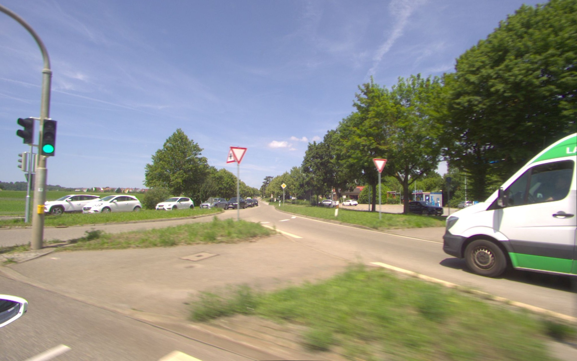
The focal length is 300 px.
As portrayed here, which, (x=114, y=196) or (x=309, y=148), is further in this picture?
(x=309, y=148)

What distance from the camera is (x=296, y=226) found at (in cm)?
1426

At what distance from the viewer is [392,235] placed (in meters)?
12.5

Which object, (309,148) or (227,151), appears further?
(309,148)

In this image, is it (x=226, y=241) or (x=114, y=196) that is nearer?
(x=226, y=241)

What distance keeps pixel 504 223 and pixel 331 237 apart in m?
5.70

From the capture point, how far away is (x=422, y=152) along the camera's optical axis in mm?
23973

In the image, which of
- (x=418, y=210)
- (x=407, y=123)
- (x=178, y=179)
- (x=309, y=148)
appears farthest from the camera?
(x=309, y=148)

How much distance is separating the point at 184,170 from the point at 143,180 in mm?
7899

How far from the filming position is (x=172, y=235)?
8493 millimetres

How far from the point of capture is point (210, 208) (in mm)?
27603

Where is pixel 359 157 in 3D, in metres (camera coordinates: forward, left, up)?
(23.77, -5.70, 2.19)

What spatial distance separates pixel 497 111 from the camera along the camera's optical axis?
14810 mm

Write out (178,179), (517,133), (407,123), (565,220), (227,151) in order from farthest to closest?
1. (178,179)
2. (407,123)
3. (517,133)
4. (227,151)
5. (565,220)

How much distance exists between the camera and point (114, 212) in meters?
19.4

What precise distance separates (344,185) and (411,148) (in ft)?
63.6

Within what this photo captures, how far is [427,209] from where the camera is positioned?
3055cm

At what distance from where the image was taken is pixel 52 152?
7.29 m

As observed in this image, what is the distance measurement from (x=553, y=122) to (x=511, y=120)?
1.72 m

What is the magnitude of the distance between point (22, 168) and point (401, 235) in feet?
58.6

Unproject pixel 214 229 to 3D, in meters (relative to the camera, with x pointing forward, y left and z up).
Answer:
(8.61, 2.17, -1.23)

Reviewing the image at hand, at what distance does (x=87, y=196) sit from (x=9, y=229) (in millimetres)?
13705

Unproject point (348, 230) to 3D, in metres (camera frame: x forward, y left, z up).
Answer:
(13.71, -2.75, -1.97)
